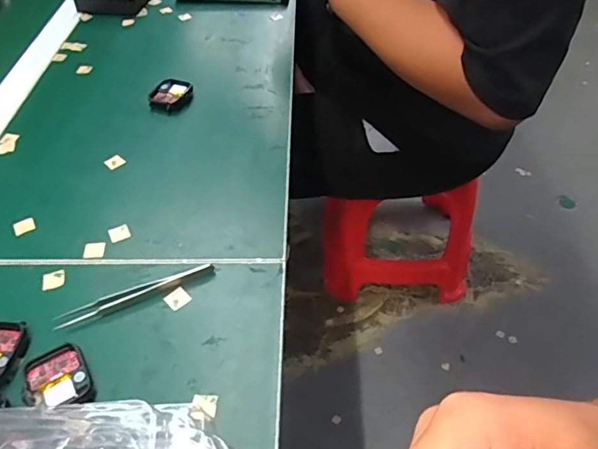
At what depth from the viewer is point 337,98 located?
776 millimetres

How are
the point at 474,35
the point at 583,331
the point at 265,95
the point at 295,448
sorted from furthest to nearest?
1. the point at 583,331
2. the point at 295,448
3. the point at 265,95
4. the point at 474,35

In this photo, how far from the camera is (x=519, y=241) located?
140.7 cm

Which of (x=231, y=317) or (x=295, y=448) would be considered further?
(x=295, y=448)

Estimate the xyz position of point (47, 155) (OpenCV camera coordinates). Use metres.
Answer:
(-0.246, -0.067, 0.469)

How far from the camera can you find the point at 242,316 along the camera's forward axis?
34.2cm

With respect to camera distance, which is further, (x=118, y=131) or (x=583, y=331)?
(x=583, y=331)

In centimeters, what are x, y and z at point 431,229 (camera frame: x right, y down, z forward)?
(36.8, 1.5, 134.6)

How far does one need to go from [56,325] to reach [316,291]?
903 mm

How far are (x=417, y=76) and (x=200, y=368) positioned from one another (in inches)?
14.41

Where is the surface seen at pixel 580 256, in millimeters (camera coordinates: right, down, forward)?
(804, 93, 1383)

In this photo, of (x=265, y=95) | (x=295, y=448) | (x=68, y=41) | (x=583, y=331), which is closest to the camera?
(x=265, y=95)

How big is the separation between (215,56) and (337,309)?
75.5 cm

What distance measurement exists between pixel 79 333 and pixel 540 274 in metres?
1.188

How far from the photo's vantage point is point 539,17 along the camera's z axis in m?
0.423

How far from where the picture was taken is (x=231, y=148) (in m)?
0.484

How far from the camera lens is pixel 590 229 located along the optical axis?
1414mm

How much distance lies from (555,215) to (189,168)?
4.201ft

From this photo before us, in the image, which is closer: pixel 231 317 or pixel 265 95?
pixel 231 317

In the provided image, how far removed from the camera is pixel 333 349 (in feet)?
3.656

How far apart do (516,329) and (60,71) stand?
3.493 feet

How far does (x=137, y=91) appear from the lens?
0.539 meters

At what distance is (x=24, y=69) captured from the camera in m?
0.581
